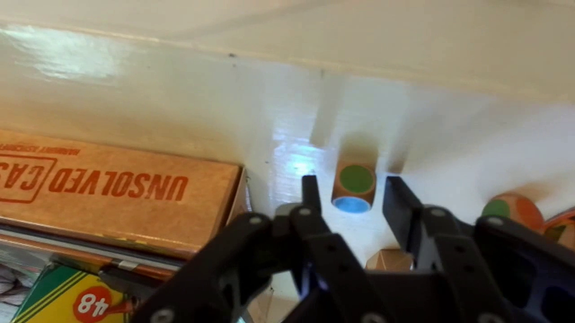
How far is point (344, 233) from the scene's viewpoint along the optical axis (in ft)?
0.790

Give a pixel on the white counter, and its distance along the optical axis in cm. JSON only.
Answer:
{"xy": [278, 98], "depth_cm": 13.8}

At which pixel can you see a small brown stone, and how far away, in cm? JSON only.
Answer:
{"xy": [355, 183], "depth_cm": 15.8}

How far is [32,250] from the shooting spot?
7.73 inches

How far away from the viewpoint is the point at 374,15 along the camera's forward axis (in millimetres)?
112

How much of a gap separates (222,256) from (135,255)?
111 mm

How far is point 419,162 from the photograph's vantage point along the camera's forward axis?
15.5 cm

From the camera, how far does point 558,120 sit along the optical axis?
0.120 m

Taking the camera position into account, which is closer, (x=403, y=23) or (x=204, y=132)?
(x=403, y=23)

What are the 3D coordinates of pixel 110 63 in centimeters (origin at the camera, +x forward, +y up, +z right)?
(14.0, 4.2, -7.6)

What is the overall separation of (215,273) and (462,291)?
63 millimetres

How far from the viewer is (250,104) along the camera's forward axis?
0.144m

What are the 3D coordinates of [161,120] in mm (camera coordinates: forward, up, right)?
(166, 21, -65)

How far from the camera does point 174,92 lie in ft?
0.483

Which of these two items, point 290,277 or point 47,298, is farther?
point 290,277

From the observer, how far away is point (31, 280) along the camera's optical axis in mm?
361

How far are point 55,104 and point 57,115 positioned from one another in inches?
0.43

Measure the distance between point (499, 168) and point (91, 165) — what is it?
208mm

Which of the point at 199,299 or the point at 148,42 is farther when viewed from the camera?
the point at 148,42
